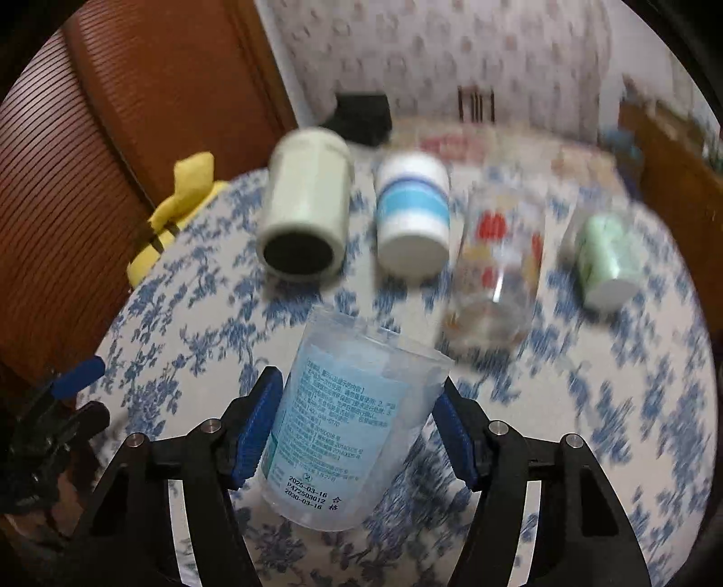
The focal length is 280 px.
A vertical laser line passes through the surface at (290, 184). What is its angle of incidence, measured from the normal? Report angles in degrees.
10 deg.
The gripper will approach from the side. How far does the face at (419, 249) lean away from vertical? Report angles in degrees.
2 deg.
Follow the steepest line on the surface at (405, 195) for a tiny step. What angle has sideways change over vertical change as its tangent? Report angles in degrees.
76 deg.
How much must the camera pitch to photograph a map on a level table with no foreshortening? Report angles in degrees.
40 deg.
